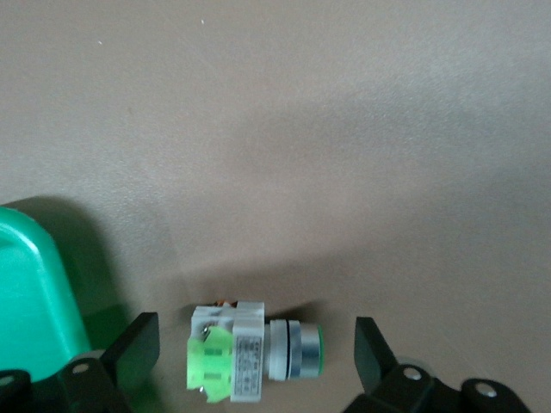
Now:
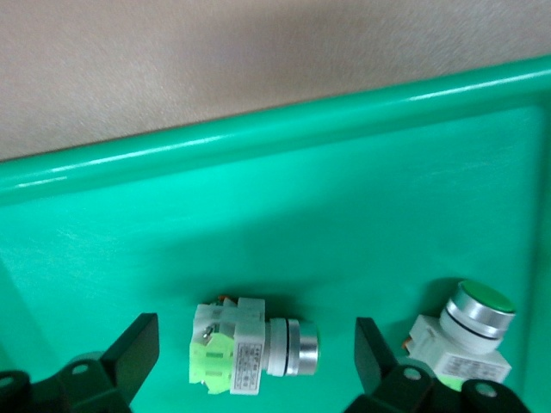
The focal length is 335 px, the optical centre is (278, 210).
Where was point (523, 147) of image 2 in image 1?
[26, 278]
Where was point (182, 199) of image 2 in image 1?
out of view
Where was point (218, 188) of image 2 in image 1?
out of view
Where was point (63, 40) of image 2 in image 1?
out of view
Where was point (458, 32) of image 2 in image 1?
out of view
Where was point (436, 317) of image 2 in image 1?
out of view
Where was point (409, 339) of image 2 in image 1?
out of view
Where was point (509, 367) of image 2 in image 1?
out of view
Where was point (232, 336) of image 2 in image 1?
moved
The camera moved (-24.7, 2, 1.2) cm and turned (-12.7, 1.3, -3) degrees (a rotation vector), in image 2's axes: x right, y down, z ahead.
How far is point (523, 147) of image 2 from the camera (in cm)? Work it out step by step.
Same point in image 1: (26, 278)
Lens distortion: small
Without the rotation = (26, 278) rotated by (12.7, -1.3, 3) degrees = (17, 190)
Shift in x = 17 - 523 = -506 px
Pixels from centre = 17 - 278 = -261 px
Depth = (focal length * move right - pixels from centre * move ahead) / shift = (335 * (-24.7) - (-261) * 1.2) / (-506) = (-8274.5 - (-313.2)) / (-506) = -7961.3 / (-506) = 15.7 cm
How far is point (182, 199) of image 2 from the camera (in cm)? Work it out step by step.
Same point in image 1: out of view, so can't triangulate
Depth ~ 15.8 cm
